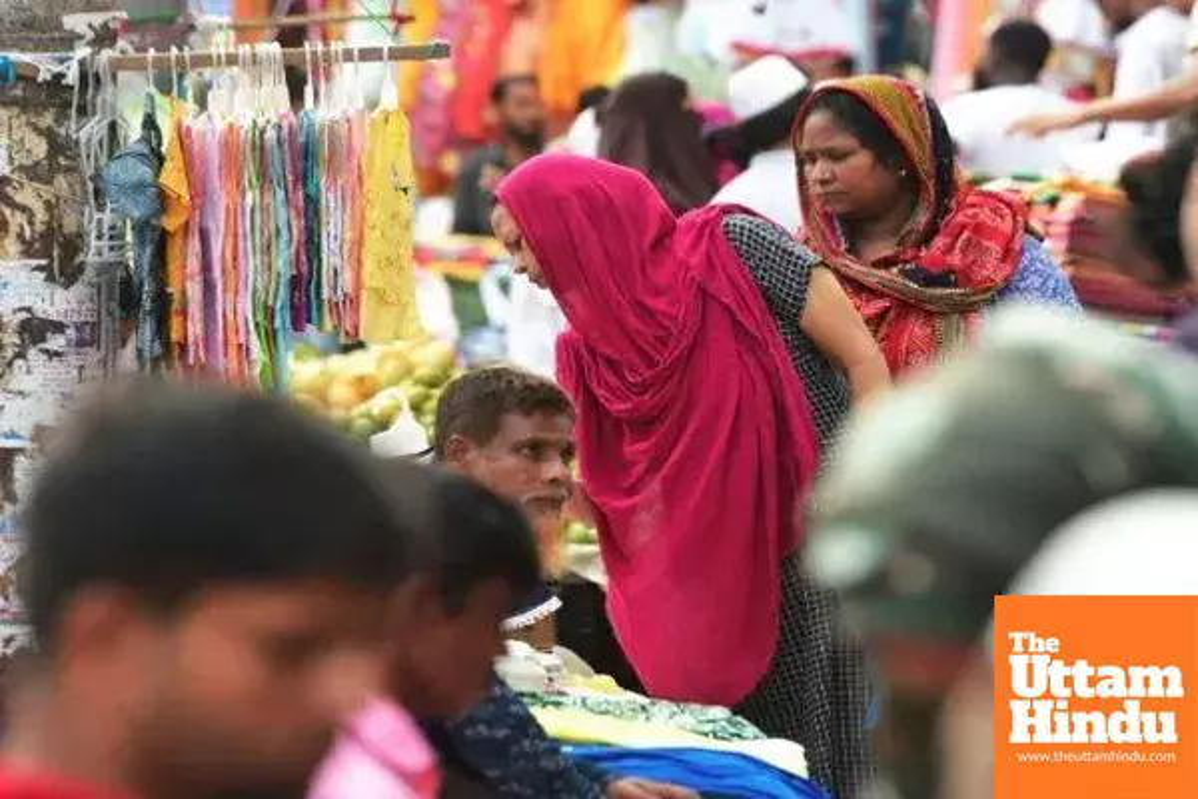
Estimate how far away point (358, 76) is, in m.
9.125
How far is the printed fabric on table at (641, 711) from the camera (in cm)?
785.9
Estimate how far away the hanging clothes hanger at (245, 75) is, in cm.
903.5
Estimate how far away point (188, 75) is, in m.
9.236
